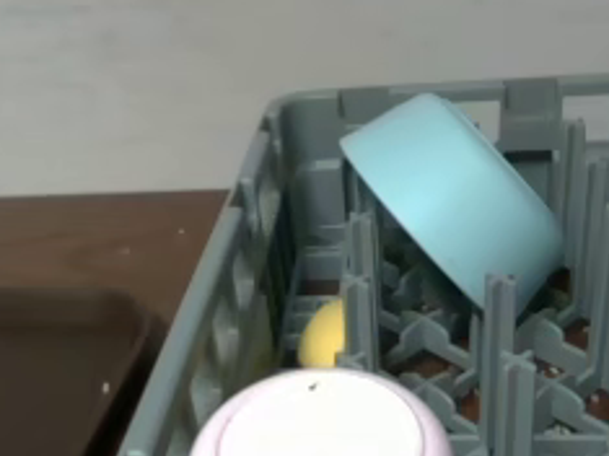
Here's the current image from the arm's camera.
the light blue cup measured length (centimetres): 10.3
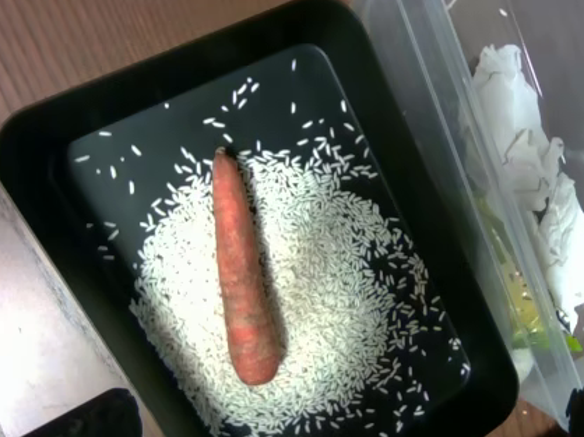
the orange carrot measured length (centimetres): 12.6
